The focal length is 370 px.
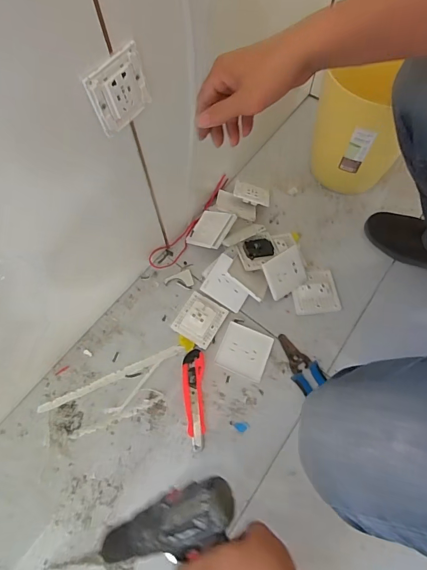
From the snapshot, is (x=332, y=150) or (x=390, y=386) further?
(x=332, y=150)

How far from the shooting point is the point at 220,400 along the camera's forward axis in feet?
2.268

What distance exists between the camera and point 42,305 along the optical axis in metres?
0.569

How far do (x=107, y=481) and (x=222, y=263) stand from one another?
0.408 meters

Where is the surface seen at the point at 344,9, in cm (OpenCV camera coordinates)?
(11.5, -24.3, 29.4)

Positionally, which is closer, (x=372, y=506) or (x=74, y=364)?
(x=372, y=506)

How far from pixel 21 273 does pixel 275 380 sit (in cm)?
45.5

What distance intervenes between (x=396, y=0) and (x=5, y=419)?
0.800m

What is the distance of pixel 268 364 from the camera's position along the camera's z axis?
70.8 cm

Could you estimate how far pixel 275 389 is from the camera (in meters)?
0.694

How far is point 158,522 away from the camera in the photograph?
0.458m

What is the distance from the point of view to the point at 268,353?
2.342 ft

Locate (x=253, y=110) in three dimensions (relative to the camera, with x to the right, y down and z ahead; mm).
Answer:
(40, -179, 355)

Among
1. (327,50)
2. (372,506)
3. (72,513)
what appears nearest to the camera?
(327,50)

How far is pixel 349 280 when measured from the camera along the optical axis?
2.485ft

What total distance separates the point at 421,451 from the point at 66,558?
542 millimetres

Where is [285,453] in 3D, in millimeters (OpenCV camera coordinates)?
(118, 266, 664)

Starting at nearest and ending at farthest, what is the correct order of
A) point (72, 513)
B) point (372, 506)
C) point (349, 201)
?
point (372, 506), point (72, 513), point (349, 201)

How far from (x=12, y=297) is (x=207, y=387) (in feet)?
1.182

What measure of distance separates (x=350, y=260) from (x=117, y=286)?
477 mm

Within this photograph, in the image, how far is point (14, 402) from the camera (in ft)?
2.257

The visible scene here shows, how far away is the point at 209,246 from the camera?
2.459 ft

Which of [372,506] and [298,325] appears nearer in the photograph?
[372,506]
